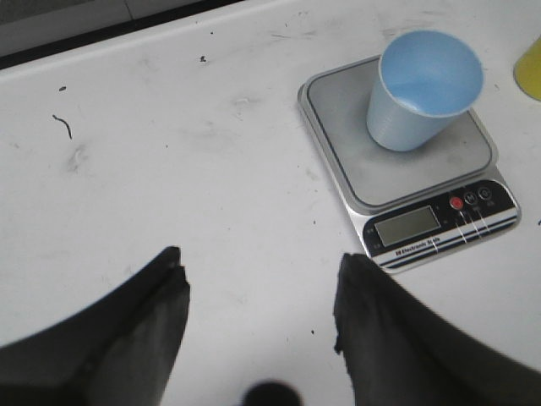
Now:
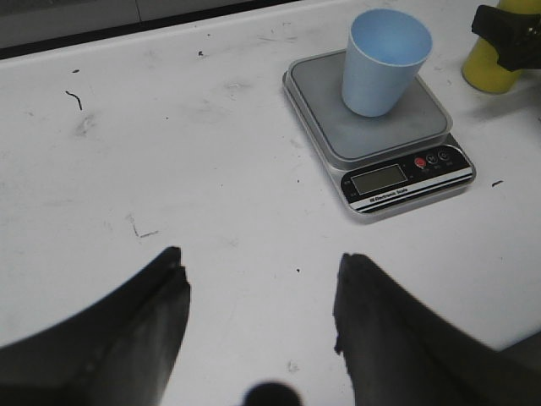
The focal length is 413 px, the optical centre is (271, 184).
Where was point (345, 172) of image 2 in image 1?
[368, 217]
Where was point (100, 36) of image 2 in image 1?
[88, 41]
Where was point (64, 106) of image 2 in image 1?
[52, 134]
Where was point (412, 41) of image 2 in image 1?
[456, 68]
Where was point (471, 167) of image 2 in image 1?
[516, 208]
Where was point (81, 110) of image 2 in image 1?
[71, 139]
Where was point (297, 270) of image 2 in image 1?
[313, 334]
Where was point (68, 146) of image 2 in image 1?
[59, 185]
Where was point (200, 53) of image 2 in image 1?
[203, 59]
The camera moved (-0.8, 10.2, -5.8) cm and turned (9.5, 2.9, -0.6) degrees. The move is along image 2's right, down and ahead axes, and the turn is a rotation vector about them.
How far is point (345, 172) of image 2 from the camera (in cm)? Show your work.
Same point in image 1: (368, 217)
Lens distortion: small
With the camera's turn undone = (368, 217) rotated by (-9.5, -2.9, 0.6) degrees = (348, 288)
Parallax in y = 288 - 172 = 116 px
Pixels from centre = 288 - 184 = 104 px
Depth = (focal length · move down - pixels from centre · move ahead) / parallax = (413 · 10.2 - 104 · (-5.8)) / 116 = (4212.6 - (-603.2)) / 116 = 4815.8 / 116 = 41.5 cm
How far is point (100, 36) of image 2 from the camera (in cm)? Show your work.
Same point in image 1: (88, 41)
Lens distortion: small
With the camera's turn undone = (88, 41) rotated by (-9.5, -2.9, 0.6) degrees = (72, 110)
Parallax in y = 110 - 36 = 74 px
Pixels from centre = 110 - 184 = -74 px
Depth = (focal length · move down - pixels from centre · move ahead) / parallax = (413 · 10.2 - (-74) · (-5.8)) / 74 = (4212.6 - 429.2) / 74 = 3783.4 / 74 = 51.1 cm
